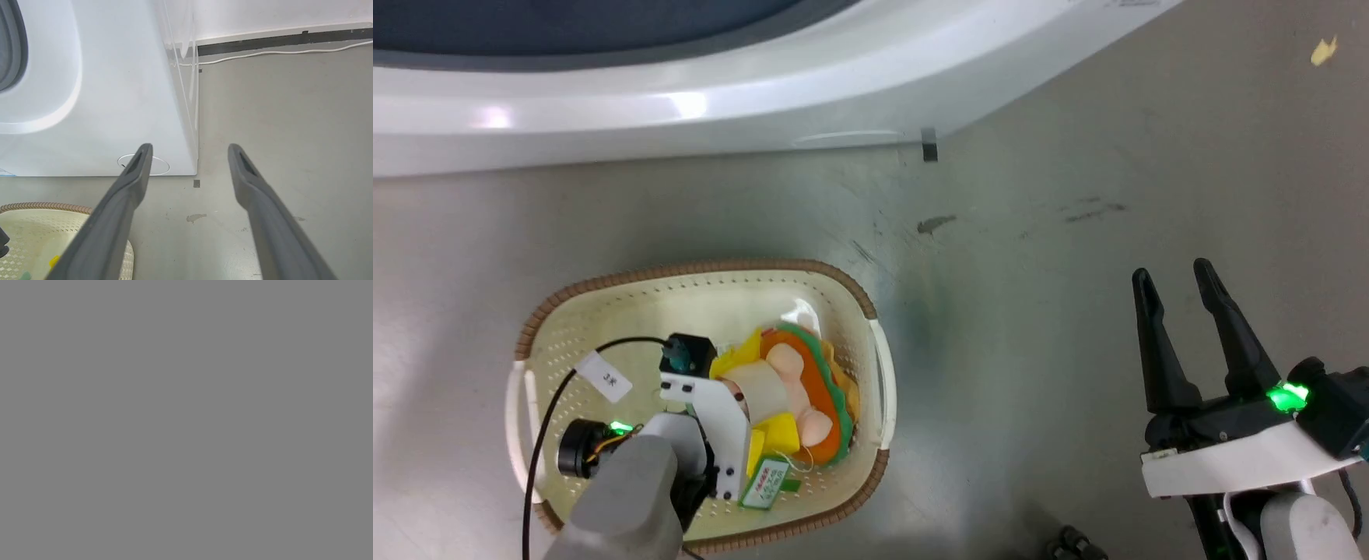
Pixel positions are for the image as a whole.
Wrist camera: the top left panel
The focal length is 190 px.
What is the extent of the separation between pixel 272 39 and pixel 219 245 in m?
0.708

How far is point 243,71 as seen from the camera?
0.679 m

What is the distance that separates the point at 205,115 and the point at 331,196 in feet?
1.255

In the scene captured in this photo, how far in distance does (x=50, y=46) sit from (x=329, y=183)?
57.1 cm

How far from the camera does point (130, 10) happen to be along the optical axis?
0.530 feet

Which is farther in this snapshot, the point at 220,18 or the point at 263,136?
the point at 220,18

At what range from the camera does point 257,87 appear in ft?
2.059

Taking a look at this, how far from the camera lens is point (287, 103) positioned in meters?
0.571

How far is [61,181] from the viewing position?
545 millimetres

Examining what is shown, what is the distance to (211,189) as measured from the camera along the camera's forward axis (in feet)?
1.544

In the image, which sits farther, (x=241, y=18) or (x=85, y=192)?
(x=241, y=18)

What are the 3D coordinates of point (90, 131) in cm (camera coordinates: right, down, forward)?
(-16.5, -1.6, 32.0)

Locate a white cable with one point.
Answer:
(286, 52)

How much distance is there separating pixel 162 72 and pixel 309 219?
1.373 feet

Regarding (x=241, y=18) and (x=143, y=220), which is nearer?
(x=143, y=220)

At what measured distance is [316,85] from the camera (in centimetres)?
58.7

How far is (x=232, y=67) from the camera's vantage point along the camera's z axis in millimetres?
701

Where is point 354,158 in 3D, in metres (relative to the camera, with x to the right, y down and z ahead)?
(0.405, 0.044, 0.449)
